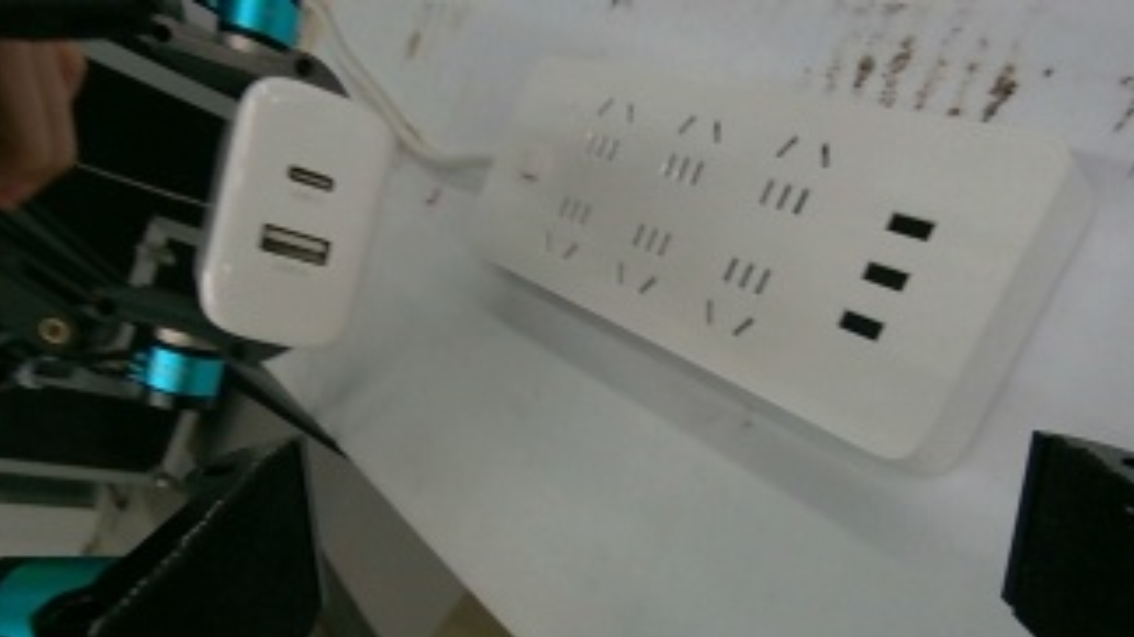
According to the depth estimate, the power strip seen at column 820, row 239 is twenty-one centimetres from the camera.
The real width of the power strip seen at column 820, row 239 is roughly eight centimetres.
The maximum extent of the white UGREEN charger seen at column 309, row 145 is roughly five centimetres.
